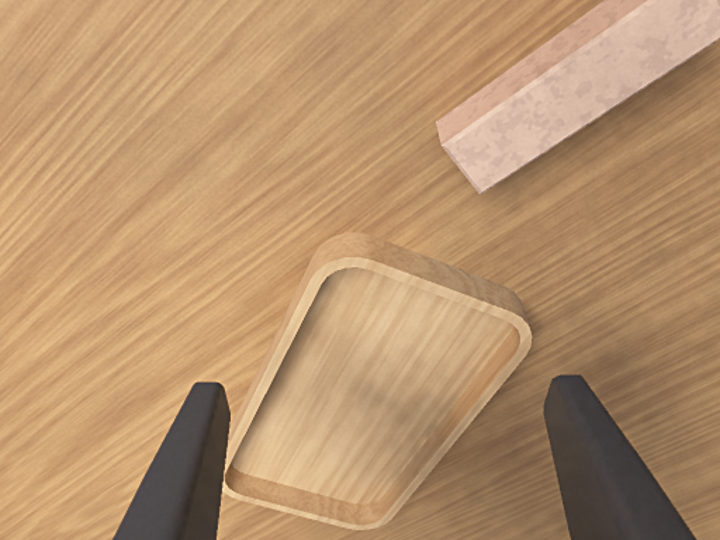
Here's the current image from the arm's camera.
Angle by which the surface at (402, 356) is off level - 0°
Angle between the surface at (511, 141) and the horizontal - 0°
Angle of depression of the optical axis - 54°
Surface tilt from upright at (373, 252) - 1°
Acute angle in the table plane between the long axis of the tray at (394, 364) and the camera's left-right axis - 66°
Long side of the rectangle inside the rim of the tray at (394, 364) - 10 centimeters
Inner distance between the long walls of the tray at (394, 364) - 5 centimeters
